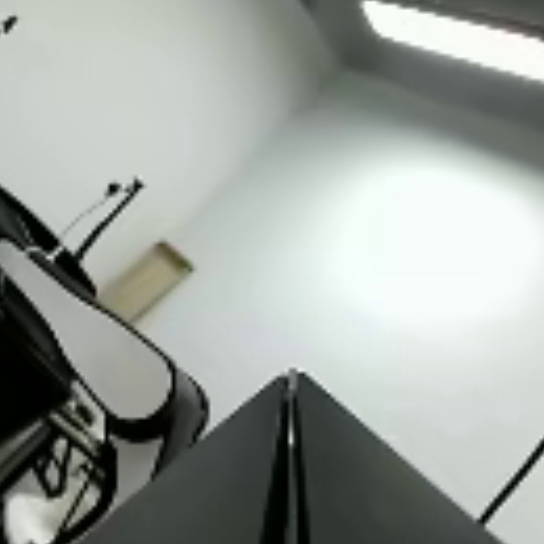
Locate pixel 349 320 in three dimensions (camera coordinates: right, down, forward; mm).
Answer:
(334, 208, 4334)

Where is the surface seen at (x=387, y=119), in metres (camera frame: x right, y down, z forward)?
(0.593, -0.788, 5.162)

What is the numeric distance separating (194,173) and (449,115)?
135.6 cm

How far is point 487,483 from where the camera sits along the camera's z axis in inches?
137.52

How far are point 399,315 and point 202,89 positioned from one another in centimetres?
169.5

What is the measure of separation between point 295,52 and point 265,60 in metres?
0.207

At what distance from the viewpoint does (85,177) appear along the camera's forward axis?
15.884 feet

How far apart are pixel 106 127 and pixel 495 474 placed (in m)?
2.486

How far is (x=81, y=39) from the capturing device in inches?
179.51

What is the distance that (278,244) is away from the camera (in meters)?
4.896

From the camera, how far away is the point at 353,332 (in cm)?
427.6

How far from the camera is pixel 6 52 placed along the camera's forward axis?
14.257 feet

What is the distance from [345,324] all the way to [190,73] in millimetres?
1588

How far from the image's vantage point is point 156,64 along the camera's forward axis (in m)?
4.883

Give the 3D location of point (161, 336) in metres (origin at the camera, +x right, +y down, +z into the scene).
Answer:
(-0.534, 0.313, 4.858)

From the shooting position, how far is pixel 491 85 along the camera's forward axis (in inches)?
194.23

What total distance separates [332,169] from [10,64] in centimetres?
166.1

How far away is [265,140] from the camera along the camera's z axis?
5.522 m
